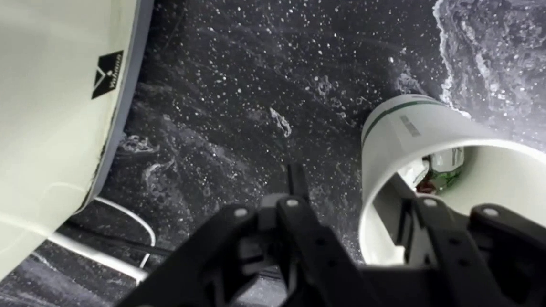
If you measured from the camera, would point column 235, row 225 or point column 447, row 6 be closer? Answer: Point column 235, row 225.
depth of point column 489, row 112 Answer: 23.7cm.
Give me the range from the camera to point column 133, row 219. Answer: 29.2cm.
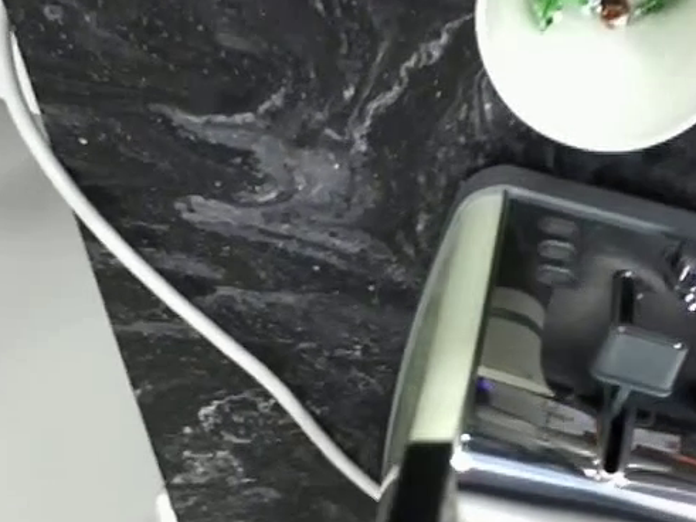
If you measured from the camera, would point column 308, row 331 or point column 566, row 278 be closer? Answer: Point column 566, row 278.
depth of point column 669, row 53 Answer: 38.3cm.
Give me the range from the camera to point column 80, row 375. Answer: 88.5cm.
